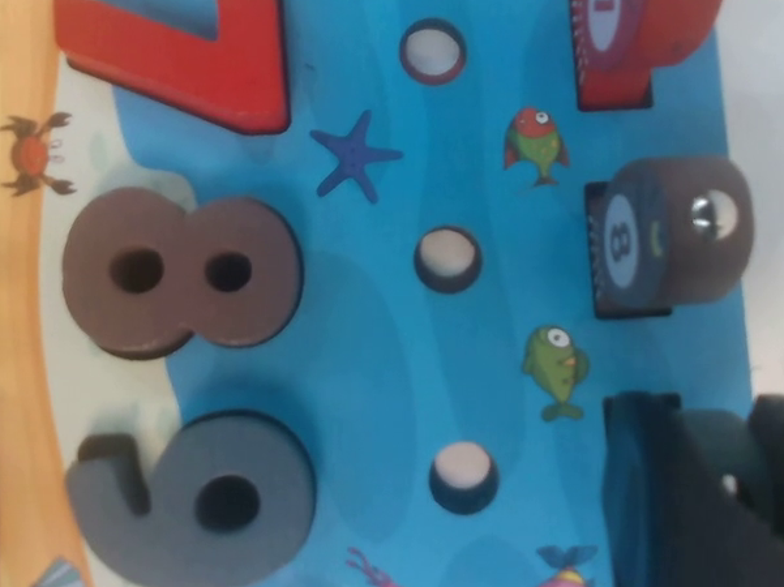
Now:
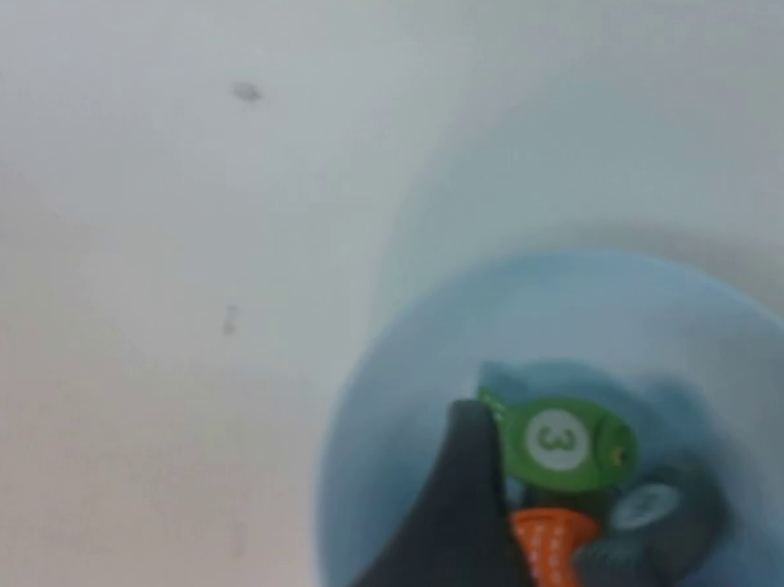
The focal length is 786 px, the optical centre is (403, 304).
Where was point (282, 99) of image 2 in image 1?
out of view
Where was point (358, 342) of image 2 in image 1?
out of view
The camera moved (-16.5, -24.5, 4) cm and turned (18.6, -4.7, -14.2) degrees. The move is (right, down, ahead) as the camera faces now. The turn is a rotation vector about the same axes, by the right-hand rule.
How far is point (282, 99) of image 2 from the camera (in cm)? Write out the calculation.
Same point in image 1: out of view, so can't triangulate
Depth by eye: about 26.4 cm
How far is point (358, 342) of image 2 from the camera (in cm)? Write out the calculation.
Same point in image 1: out of view, so can't triangulate
Depth by eye: about 23.5 cm
